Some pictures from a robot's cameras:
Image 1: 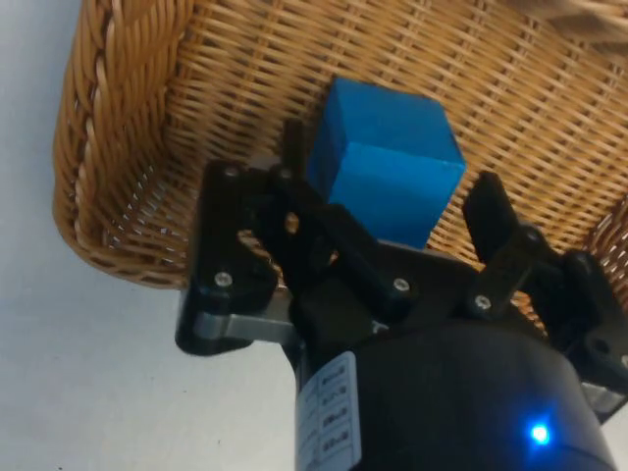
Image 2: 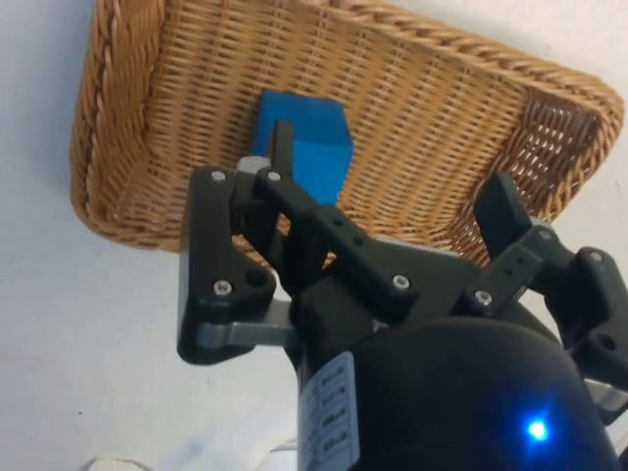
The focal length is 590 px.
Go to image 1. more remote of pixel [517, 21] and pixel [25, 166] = Pixel [25, 166].
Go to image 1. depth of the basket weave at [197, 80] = 25.6 centimeters.
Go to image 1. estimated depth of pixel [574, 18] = 21.5 centimeters.
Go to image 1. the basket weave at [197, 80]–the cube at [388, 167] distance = 9.3 centimeters.
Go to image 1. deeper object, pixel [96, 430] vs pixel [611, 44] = Pixel [96, 430].
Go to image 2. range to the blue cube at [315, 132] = 33.5 centimeters.
